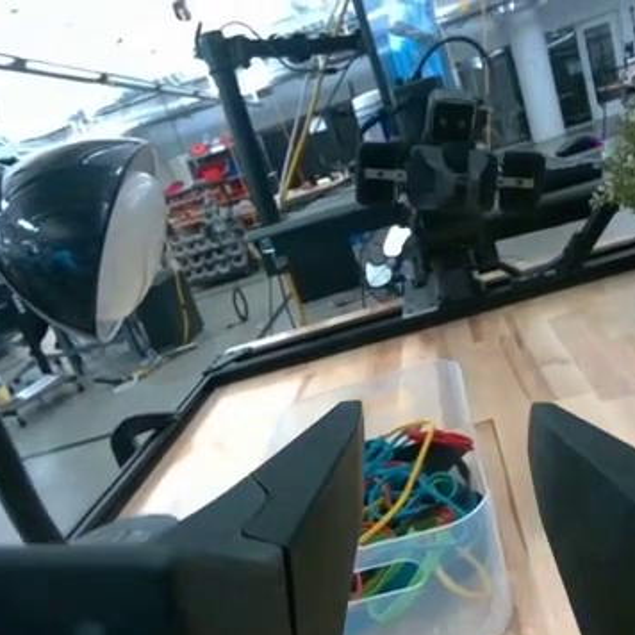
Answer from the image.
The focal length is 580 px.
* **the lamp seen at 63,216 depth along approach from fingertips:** 21 cm
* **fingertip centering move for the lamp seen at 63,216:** Left: 19 cm, up: 1 cm
